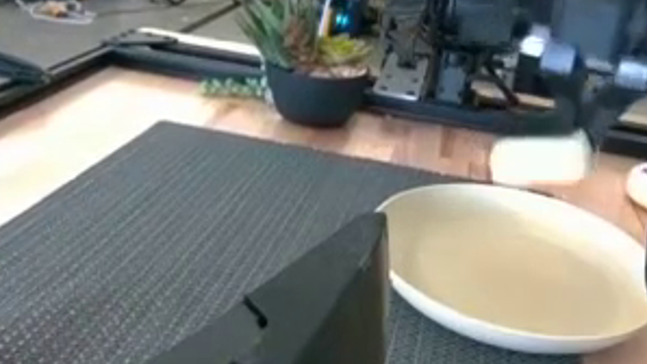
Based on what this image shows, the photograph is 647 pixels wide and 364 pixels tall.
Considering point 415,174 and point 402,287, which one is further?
point 415,174

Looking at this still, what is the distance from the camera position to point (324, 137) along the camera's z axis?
0.604 m

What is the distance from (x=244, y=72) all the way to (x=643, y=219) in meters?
0.402

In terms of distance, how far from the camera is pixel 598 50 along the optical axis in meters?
0.415

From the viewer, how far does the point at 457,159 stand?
0.595 metres

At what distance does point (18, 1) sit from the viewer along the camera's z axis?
3.242 meters

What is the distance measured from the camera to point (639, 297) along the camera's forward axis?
39.2cm

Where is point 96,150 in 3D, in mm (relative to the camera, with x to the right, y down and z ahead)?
(-153, -23, 525)

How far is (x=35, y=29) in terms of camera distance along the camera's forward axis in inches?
116.34

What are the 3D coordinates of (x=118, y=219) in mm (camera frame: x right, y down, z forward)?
(-111, 20, 422)

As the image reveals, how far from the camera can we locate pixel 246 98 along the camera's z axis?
2.207 feet

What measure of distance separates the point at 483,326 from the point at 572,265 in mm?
114

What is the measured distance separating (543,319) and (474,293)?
0.041 meters

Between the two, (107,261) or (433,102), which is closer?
(107,261)

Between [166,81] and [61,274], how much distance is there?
0.313 meters

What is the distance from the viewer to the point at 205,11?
133.99 inches

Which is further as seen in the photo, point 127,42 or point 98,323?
point 127,42

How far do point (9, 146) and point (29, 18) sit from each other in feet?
9.249

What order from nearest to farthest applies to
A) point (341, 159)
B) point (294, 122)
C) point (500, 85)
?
point (341, 159), point (294, 122), point (500, 85)

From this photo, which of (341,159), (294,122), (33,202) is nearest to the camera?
(33,202)

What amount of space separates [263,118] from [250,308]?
55.9 cm

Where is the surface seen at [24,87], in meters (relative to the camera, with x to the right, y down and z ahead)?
(-0.235, -0.078, 0.617)

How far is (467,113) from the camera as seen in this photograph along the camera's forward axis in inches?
26.97
